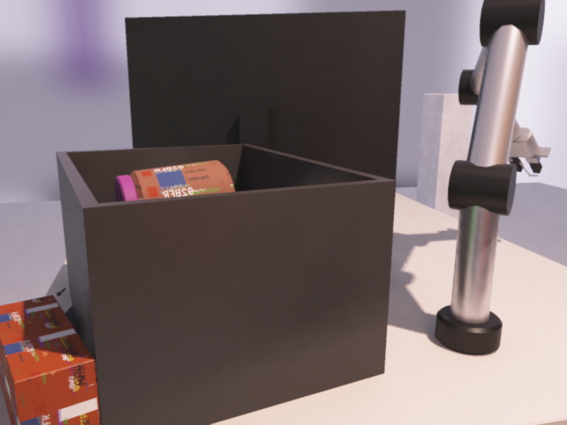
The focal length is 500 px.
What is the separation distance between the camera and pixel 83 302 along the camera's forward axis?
48.2 cm

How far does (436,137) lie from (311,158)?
4.207 ft

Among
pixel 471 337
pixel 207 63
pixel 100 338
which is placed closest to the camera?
pixel 100 338

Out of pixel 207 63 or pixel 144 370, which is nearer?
pixel 144 370

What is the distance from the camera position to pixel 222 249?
44.3 centimetres

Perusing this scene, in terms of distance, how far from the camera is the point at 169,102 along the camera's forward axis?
100.6cm

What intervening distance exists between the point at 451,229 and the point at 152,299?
2.922ft

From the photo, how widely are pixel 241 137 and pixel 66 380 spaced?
631mm

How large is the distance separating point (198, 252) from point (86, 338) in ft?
0.54

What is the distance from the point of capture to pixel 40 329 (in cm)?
46.5

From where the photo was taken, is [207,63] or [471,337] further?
[207,63]

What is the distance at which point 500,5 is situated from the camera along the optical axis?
60.3 centimetres

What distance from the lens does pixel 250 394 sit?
0.49 m

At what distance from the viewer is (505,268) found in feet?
2.98

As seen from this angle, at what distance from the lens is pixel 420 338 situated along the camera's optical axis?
647mm

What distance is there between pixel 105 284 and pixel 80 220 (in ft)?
0.19

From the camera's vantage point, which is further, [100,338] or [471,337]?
[471,337]

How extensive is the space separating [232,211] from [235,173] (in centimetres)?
41.7

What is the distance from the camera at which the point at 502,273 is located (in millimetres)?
884

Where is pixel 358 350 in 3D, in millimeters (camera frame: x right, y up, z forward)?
(81, -149, 541)

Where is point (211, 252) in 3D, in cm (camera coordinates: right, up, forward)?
(-6.3, -3.5, 43.9)

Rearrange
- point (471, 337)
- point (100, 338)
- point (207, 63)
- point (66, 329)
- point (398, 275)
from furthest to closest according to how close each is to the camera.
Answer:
point (207, 63) → point (398, 275) → point (471, 337) → point (66, 329) → point (100, 338)

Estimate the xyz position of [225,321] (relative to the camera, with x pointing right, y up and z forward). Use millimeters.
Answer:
(-53, -100, 460)
